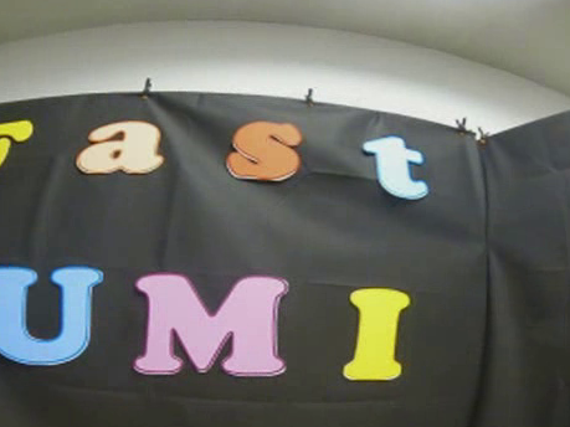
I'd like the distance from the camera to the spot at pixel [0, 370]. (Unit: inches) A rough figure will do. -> 27 inches.
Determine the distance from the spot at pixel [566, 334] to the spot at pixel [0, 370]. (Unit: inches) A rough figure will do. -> 57 inches.
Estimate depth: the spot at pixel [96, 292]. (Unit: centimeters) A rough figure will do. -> 79 centimeters.
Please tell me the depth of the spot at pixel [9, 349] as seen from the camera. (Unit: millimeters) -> 701 millimeters.
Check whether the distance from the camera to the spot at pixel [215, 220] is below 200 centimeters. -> Yes.
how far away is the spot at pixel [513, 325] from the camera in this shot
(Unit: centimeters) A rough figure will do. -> 82 centimeters.
